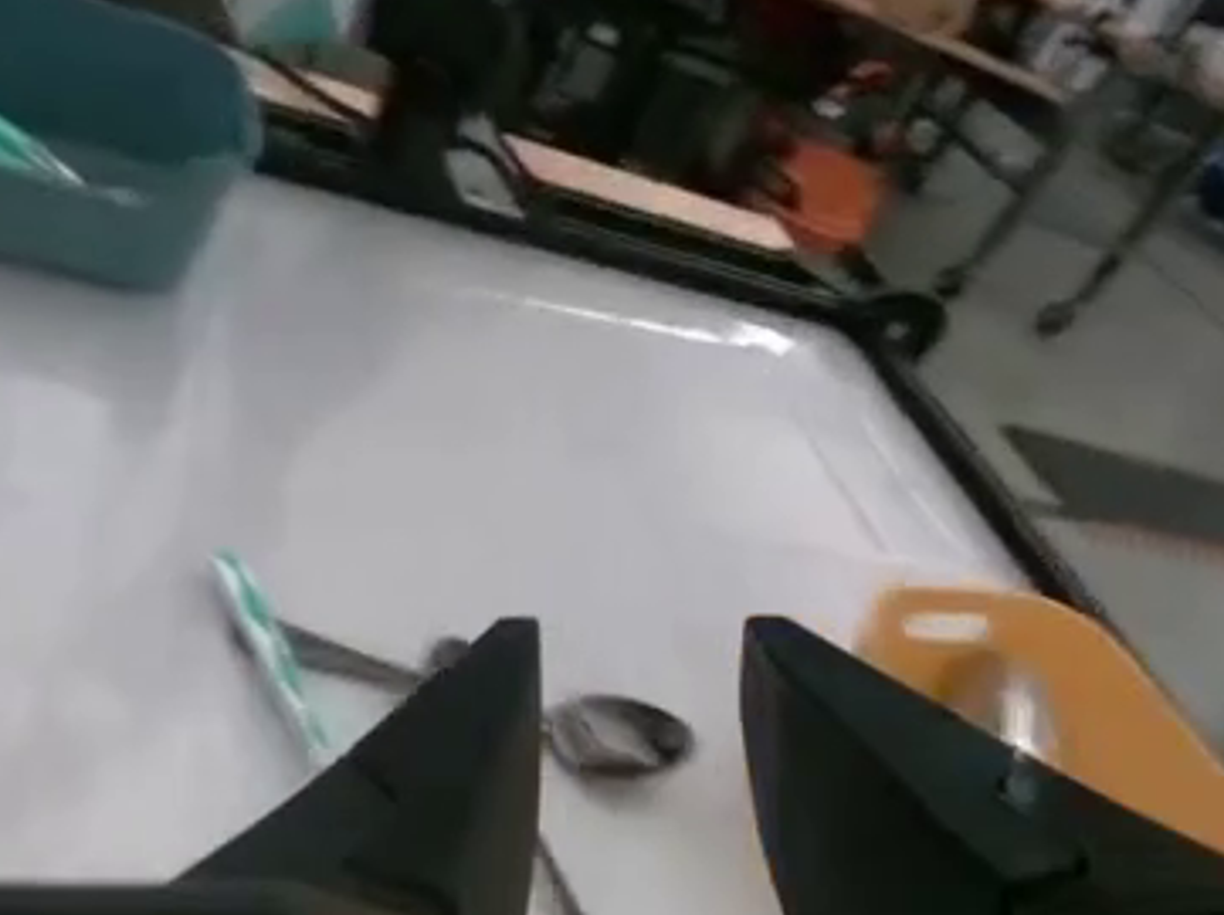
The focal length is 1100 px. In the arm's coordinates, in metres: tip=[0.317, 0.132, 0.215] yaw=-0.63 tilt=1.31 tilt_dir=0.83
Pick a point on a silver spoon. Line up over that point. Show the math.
Silver spoon: at (595, 733)
Going straight down, the gripper lands: below the picture
Offset right in the picture ~ 0.100 m
Offset up in the picture ~ 0.185 m
Picture right, in the arm's axes = (cos(yaw), sin(yaw)) = (cos(-0.63), sin(-0.63)) = (0.808, -0.589)
Picture up, in the arm's axes = (-sin(yaw), cos(yaw)) = (0.589, 0.808)
Move = offset right * picture right + offset up * picture up = 0.100 * (0.808, -0.589) + 0.185 * (0.589, 0.808) = (0.190, 0.091) m
New position = tip + move = (0.317, 0.132) + (0.190, 0.091) = (0.507, 0.223) m
Distance to move = sqrt(0.190**2 + 0.091**2) = 0.211 m
Lined up already (within 0.02 m)? 0.211 >= 0.02, so no
